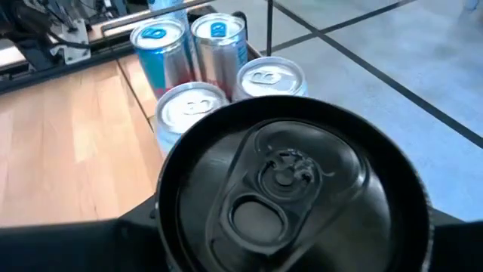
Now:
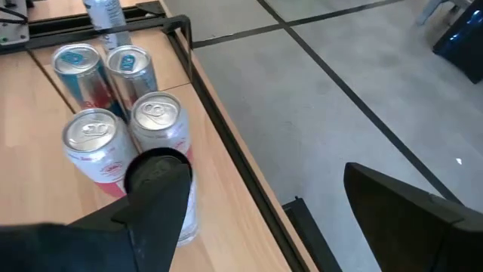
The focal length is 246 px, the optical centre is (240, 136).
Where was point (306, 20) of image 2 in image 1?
[340, 25]
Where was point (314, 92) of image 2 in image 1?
[363, 95]
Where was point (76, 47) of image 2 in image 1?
[156, 24]
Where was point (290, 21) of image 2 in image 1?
[323, 29]
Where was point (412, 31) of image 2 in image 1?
[463, 17]
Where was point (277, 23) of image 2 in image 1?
[310, 32]
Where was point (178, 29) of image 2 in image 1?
hidden
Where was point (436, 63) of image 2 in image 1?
out of view
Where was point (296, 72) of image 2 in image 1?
[340, 77]
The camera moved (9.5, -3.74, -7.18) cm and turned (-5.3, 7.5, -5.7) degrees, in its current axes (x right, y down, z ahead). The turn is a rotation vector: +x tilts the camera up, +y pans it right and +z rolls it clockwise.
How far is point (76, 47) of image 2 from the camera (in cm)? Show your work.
Same point in image 1: (156, 24)
Lens distortion: small
With the camera's turn undone = (156, 24) rotated by (5.3, -7.5, 5.7) degrees = (127, -22)
Disparity in y = -22 - 47 = -69 px
Pixels from centre = -22 - 136 = -158 px
Depth = (focal length * move down - pixels from centre * move ahead) / disparity = (246 * (-3.74) - (-158) * (-7.18)) / (-69) = (-920.04 - 1134.44) / (-69) = -2054.48 / (-69) = 29.8 cm
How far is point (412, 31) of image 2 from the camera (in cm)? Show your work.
Same point in image 1: (463, 17)
Lens distortion: small
With the camera's turn undone = (463, 17) rotated by (5.3, -7.5, 5.7) degrees = (429, 22)
Disparity in x = 429 - 412 = 17 px
Pixels from centre = 429 - 240 = 189 px
Depth = (focal length * move right - pixels from centre * move ahead) / disparity = (246 * 9.5 - 189 * (-7.18)) / 17 = (2337 - (-1357.02)) / 17 = 3694.02 / 17 = 217.3 cm
